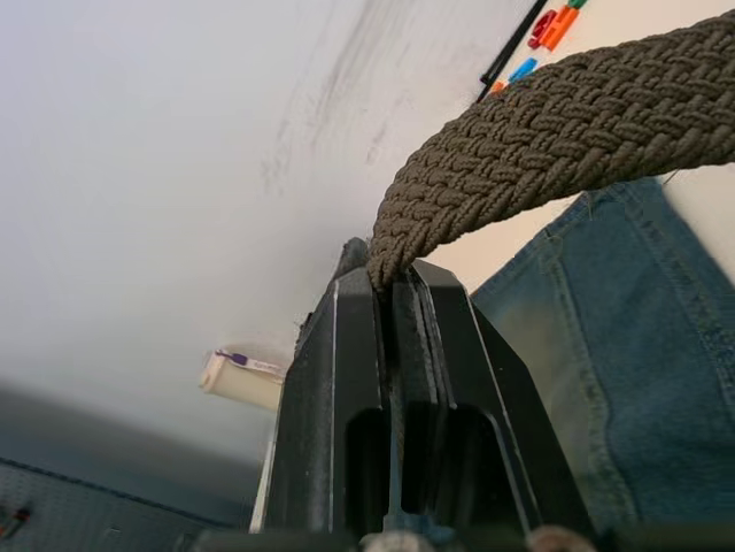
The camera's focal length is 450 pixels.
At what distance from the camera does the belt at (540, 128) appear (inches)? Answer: 2.8 in.
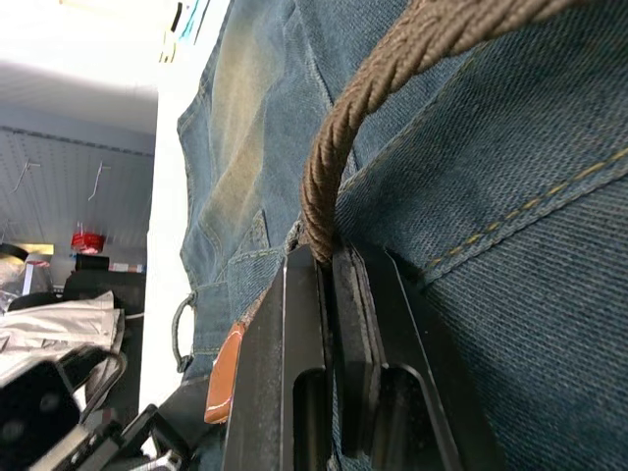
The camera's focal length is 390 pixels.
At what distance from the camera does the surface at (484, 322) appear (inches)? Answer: 3.1 in.
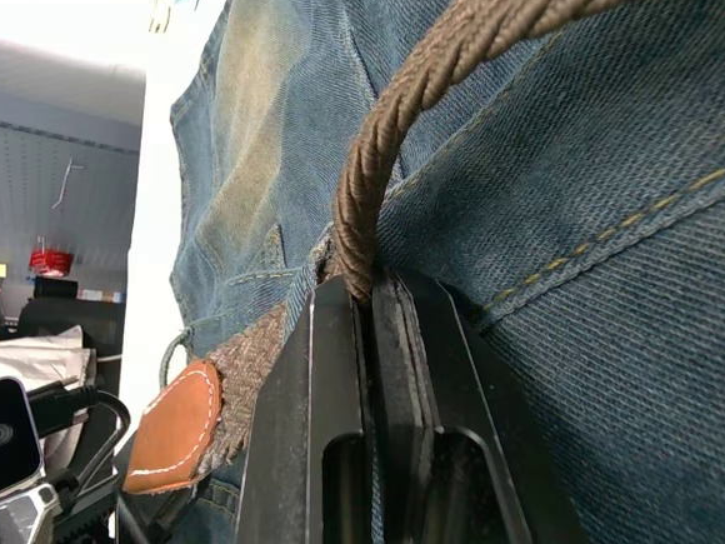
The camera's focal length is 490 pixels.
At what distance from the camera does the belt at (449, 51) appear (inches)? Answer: 2.5 in.
